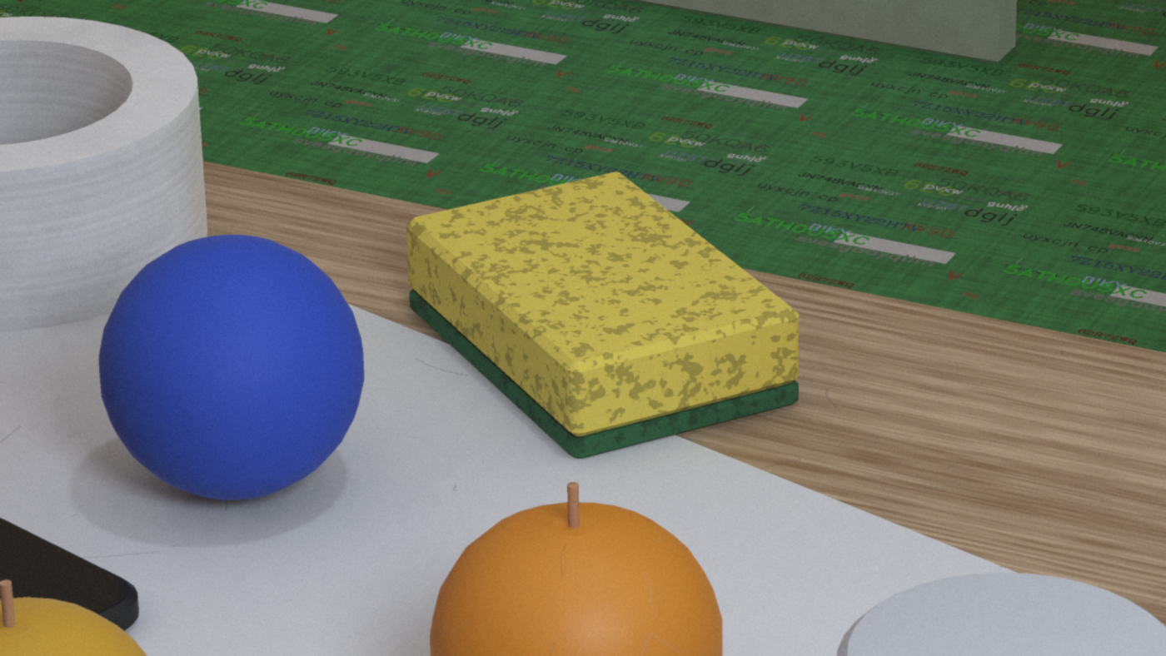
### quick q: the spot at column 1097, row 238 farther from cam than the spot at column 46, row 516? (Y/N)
Y

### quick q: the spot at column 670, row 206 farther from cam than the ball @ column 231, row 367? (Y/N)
Y

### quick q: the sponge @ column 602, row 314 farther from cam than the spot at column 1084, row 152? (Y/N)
N

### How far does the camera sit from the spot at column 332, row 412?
101.5 centimeters

